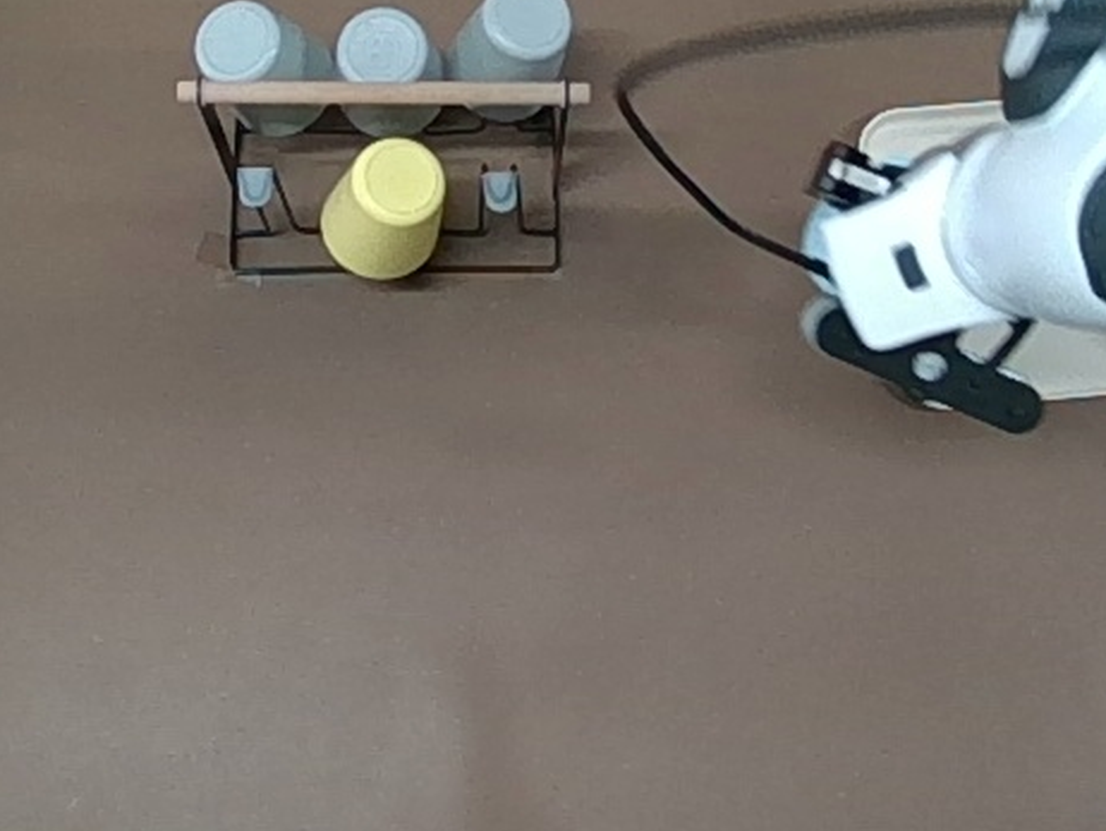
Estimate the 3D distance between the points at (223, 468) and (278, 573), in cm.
8.1
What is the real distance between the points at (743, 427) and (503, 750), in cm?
26.8
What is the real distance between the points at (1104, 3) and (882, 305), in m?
0.176
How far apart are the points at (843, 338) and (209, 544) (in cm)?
49.0
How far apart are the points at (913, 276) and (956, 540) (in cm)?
40.7
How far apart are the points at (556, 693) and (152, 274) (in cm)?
40.0
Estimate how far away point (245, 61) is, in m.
0.976
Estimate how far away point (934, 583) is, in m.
1.034
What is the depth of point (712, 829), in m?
0.990
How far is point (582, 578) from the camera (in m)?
1.038
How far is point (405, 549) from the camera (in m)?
1.044
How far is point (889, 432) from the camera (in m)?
1.068
